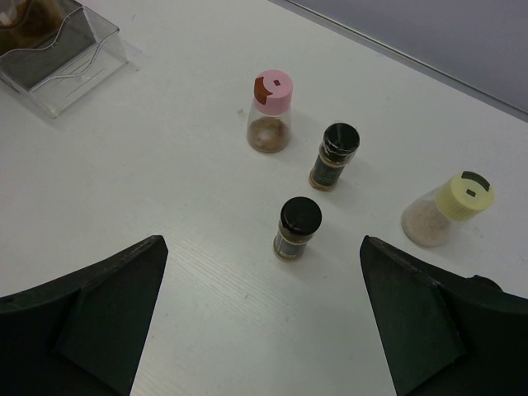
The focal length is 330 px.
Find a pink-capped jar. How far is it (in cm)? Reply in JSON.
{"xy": [270, 115], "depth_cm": 40.6}
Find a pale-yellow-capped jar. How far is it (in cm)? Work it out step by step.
Location: (431, 219)
Edges: (409, 237), (483, 178)
Size in the image = √((483 − 409)² + (237 − 178)²) = 95 px
Actual size ≈ 11.2 cm
Distance = focal length × actual size ÷ size in the image = 330 × 11.2 ÷ 95 = 38.9 cm
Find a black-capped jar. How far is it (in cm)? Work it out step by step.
Location: (301, 216)
Edges: (279, 225), (314, 233)
Size in the image = √((314 − 279)² + (233 − 225)²) = 36 px
Actual size ≈ 3.4 cm
Distance = focal length × actual size ÷ size in the image = 330 × 3.4 ÷ 36 = 31.2 cm
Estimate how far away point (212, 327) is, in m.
0.364
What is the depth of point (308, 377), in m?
0.347
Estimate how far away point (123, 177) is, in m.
0.440
